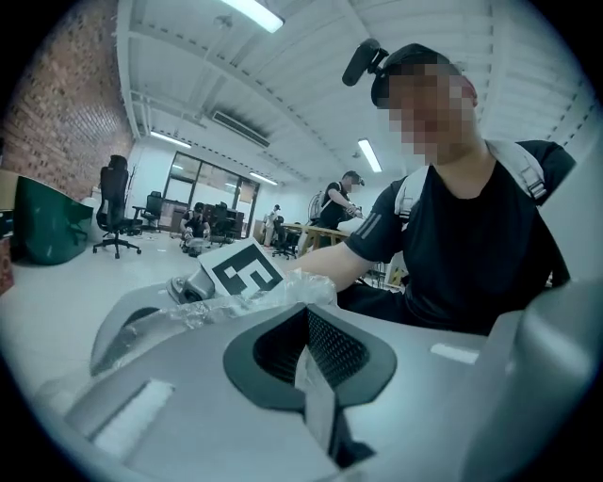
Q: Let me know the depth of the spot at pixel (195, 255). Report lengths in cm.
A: That's 198.8 cm.
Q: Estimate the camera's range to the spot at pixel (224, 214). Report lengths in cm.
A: Its depth is about 370.3 cm.
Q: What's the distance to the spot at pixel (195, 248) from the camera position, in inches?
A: Its depth is about 79.9 in.
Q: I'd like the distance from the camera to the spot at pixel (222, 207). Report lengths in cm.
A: About 359.8 cm from the camera.
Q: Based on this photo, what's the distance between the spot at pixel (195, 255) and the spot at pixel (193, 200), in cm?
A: Approximately 295.4 cm.
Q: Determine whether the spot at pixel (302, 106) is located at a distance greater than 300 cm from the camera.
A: no
